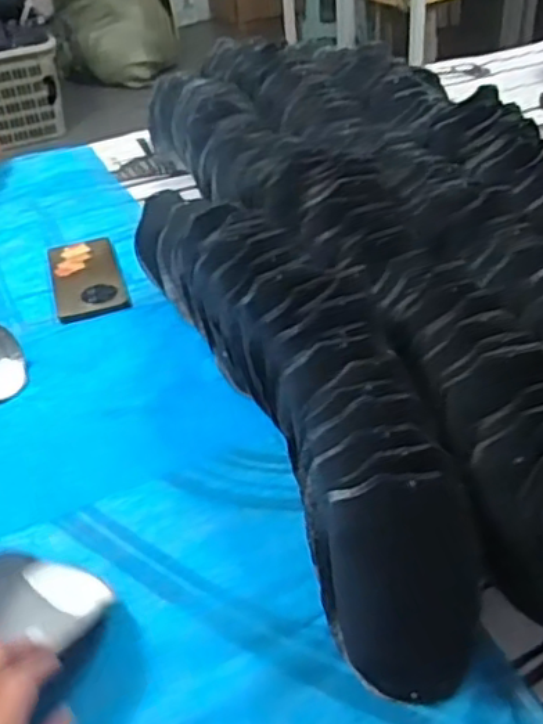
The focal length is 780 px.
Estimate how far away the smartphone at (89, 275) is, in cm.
89.6
